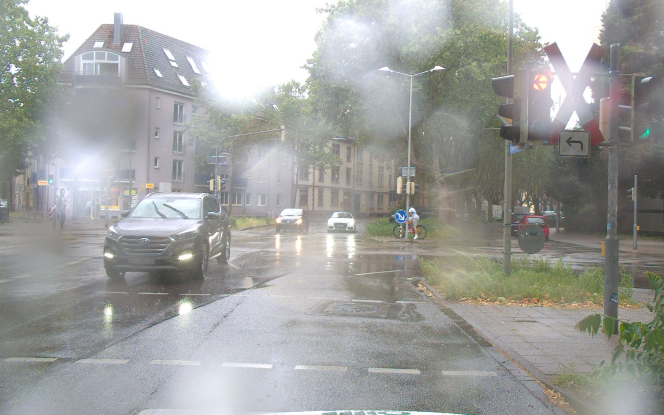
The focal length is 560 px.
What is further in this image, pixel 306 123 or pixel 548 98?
pixel 306 123

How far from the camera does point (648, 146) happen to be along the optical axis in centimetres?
686

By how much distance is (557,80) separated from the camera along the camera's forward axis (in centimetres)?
699

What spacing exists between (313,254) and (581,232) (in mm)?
31464

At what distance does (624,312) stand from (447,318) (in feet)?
9.36

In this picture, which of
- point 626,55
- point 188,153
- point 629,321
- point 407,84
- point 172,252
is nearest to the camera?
point 626,55

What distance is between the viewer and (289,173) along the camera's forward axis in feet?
238

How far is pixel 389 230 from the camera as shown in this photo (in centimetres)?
3269

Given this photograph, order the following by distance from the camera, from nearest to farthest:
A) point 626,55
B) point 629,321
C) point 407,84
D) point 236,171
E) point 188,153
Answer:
1. point 626,55
2. point 629,321
3. point 407,84
4. point 188,153
5. point 236,171

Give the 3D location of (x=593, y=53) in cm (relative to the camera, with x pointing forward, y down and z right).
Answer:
(702, -181, 322)

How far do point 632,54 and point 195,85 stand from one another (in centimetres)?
5253

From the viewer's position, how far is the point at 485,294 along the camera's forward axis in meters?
9.35

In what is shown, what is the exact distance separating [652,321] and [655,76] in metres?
3.26

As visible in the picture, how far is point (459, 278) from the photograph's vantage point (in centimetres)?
1076

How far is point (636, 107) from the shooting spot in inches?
268

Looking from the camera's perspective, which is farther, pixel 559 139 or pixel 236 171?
pixel 236 171

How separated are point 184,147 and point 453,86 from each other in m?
32.4

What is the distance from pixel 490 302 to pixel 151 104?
162 ft

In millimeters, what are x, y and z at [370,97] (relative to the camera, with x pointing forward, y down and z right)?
(38237, -6990, 2236)

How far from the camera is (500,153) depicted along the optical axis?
24.1 feet

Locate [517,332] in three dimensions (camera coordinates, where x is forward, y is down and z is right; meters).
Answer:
(7.00, 1.54, 2.26)

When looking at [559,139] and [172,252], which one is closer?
[559,139]

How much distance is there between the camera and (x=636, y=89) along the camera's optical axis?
22.4ft
